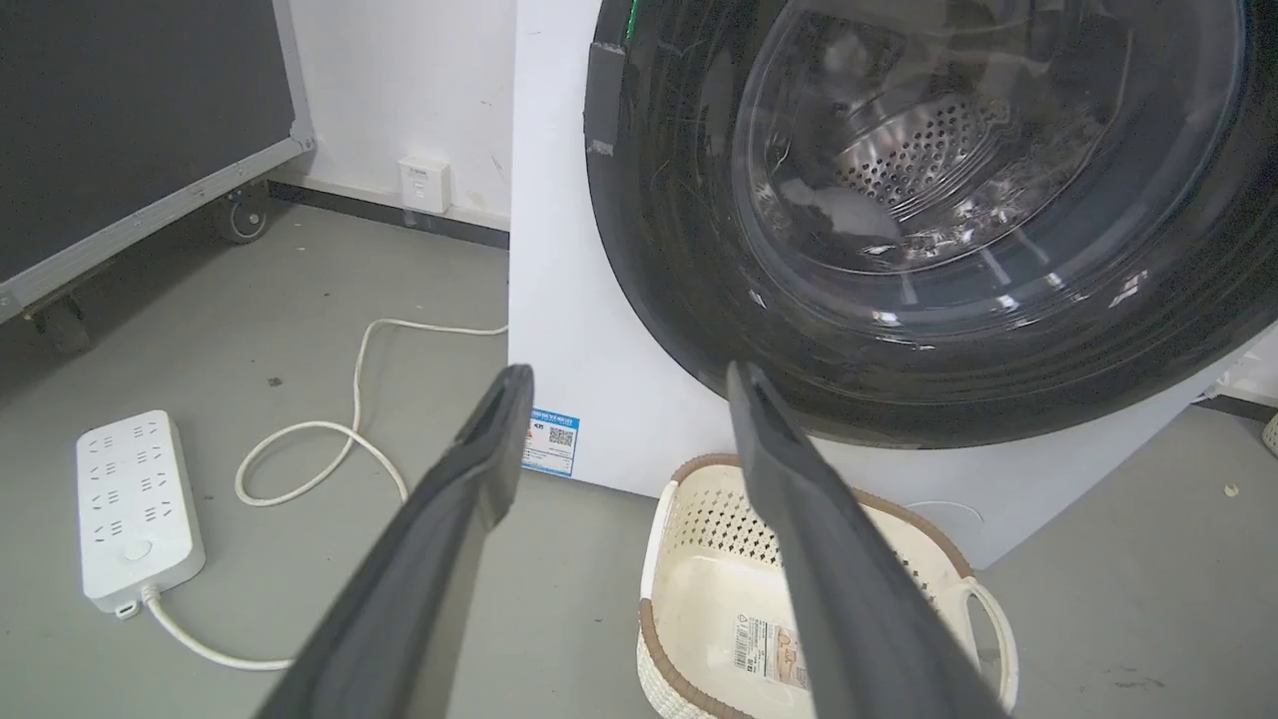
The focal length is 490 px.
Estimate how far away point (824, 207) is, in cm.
38.5
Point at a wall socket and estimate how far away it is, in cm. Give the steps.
Location: (423, 171)
Opposite edges: (424, 157), (424, 212)
Size in the image = 212 - 157 = 55 px
Actual size ≈ 11.0 cm
Depth = focal length * actual size / size in the image = 490 * 11.0 / 55 = 98.0 cm
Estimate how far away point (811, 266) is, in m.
0.409
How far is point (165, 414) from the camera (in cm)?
58.7
